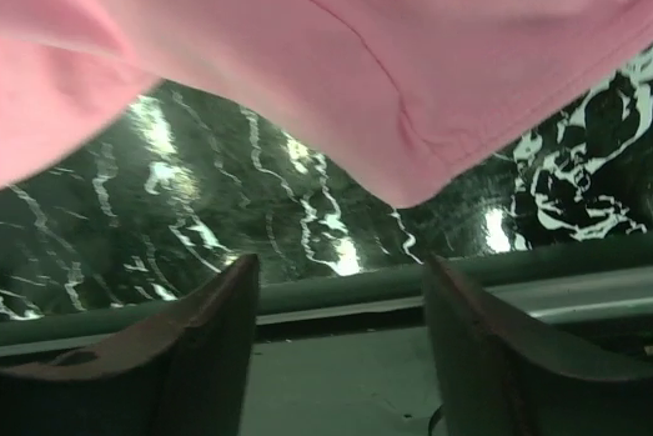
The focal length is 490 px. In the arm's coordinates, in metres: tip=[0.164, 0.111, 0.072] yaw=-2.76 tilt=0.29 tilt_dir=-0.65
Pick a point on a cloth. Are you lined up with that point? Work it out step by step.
Cloth: pixel (406, 33)
Where the gripper would land: (365, 160)
Offset right in the image ≈ 0.013 m
Offset up in the image ≈ 0.053 m
Image right, in the arm's axes = (cos(yaw), sin(yaw)) = (cos(-2.76), sin(-2.76)) = (-0.928, -0.372)
Image up, in the arm's axes = (-sin(yaw), cos(yaw)) = (0.372, -0.928)
Move = offset right × image right + offset up × image up = 0.013 × (-0.928, -0.372) + 0.053 × (0.372, -0.928) = (0.008, -0.054) m
New position = tip + move = (0.164, 0.111) + (0.008, -0.054) = (0.172, 0.057) m
Length of the move = √(0.008² + (-0.054)²) = 0.055 m
Lined up (within 0.02 m)? 0.055 ≥ 0.02, so no
